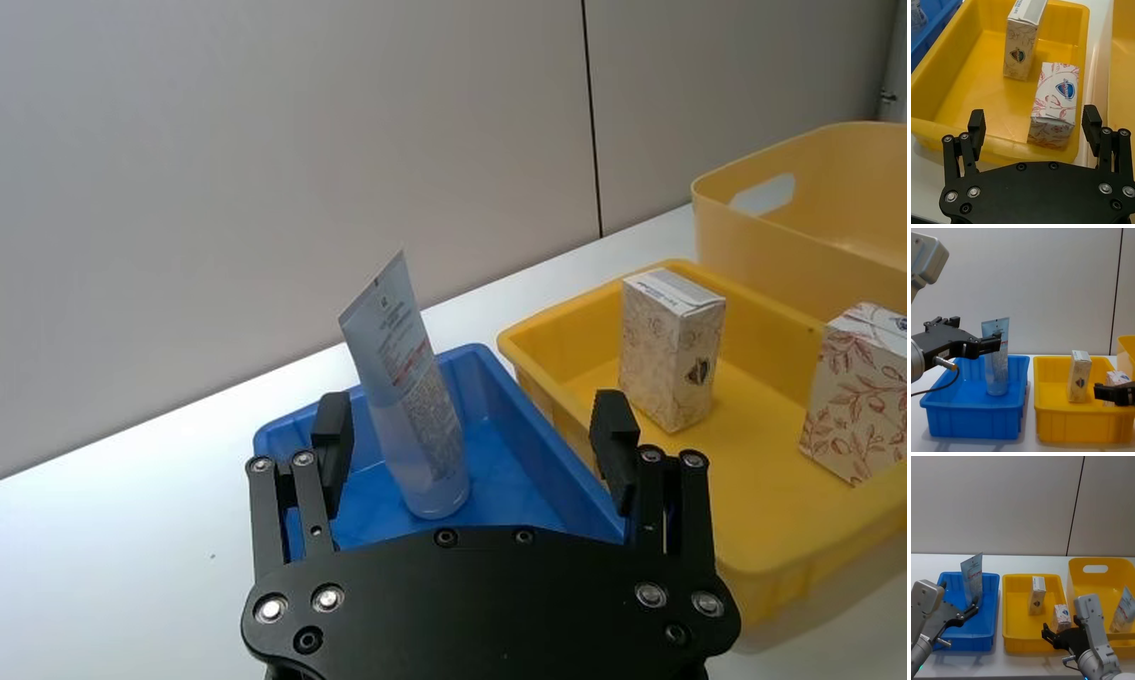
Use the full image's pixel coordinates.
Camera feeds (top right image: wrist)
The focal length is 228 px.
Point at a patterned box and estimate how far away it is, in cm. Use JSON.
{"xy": [1055, 103], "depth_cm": 16.9}
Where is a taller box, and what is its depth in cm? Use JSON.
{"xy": [1024, 34], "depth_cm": 24.6}
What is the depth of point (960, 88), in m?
0.304
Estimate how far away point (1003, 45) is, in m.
0.355
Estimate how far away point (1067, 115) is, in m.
0.165
